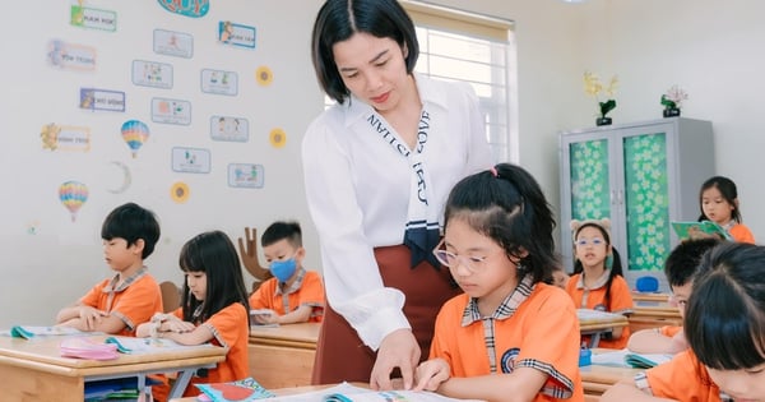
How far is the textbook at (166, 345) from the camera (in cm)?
264.5
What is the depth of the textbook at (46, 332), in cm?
308.1
